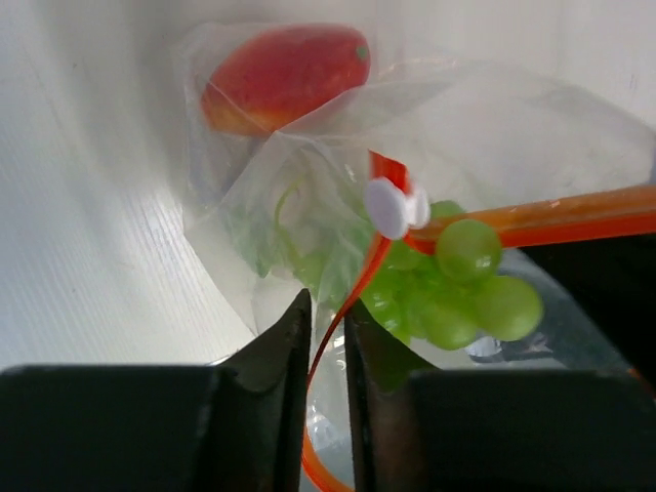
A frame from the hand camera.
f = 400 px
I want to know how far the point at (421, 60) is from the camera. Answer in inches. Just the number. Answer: 12.5
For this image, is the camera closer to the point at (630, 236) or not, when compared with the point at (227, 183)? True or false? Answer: true
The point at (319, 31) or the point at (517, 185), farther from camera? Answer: point at (517, 185)
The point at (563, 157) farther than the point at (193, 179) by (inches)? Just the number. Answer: 5.5
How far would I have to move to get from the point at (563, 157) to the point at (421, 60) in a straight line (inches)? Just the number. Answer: 8.2
